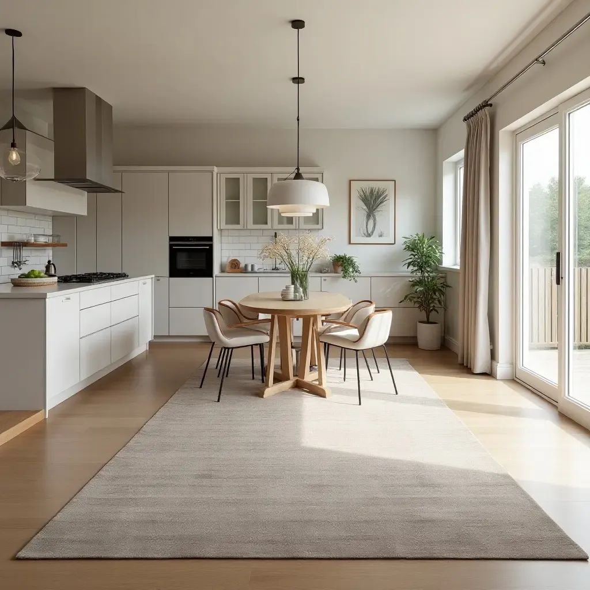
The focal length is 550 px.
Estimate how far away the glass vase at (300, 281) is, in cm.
474.2
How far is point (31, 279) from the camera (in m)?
4.633
